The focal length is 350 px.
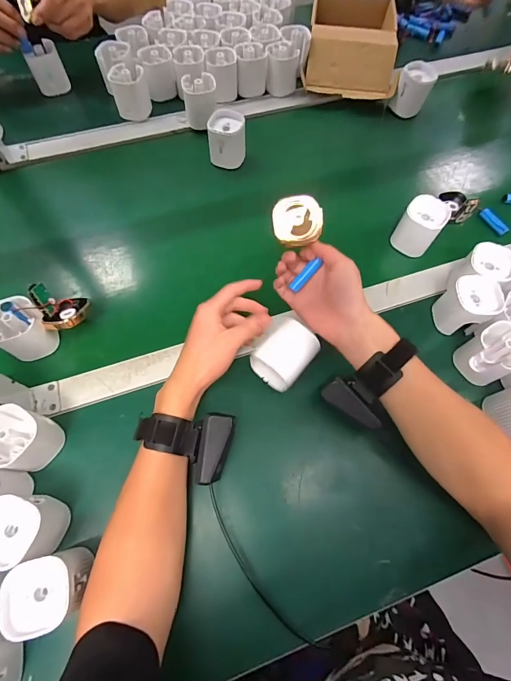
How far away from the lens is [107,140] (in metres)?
0.644

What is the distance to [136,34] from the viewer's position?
0.637 meters

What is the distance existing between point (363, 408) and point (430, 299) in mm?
202

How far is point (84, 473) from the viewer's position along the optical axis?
0.386 m

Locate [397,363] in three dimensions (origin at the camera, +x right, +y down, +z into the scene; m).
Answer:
(0.144, 0.023, 0.354)

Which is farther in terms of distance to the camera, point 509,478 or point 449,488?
point 449,488

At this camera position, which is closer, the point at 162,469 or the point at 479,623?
the point at 162,469

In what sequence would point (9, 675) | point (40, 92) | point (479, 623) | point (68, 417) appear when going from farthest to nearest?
1. point (40, 92)
2. point (479, 623)
3. point (68, 417)
4. point (9, 675)

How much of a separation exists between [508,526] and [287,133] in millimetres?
879

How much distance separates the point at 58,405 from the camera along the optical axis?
0.415m

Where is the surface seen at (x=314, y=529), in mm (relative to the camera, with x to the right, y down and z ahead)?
(64, 206, 381)

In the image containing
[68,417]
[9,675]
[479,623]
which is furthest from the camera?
[479,623]

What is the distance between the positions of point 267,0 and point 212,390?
81.6 cm

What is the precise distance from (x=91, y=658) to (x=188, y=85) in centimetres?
74.2

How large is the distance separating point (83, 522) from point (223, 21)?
2.842ft

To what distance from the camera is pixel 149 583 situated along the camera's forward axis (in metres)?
0.291

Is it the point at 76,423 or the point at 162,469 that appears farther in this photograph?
the point at 76,423

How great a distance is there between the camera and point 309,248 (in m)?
0.409

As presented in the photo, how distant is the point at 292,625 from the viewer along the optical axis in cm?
34.3

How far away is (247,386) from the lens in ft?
1.391

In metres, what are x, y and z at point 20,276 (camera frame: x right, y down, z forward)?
(-0.382, -0.105, 0.571)

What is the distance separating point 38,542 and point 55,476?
3.27 inches

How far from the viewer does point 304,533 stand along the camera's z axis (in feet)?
1.247
